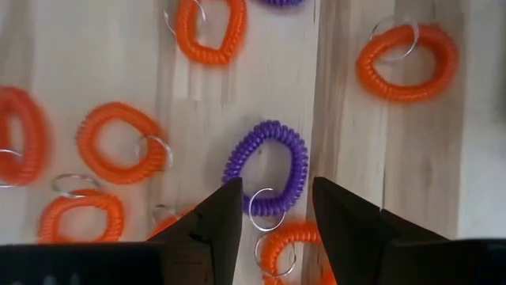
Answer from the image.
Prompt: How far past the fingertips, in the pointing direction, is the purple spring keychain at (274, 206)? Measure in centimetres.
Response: 3.1 centimetres

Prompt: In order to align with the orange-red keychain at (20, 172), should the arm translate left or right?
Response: Left

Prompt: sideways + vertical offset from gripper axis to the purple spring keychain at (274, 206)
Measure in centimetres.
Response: 0.1 centimetres left, then 3.1 centimetres down

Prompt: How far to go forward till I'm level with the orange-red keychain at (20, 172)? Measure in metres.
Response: 0.048 metres

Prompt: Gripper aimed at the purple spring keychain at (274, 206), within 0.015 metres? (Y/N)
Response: N

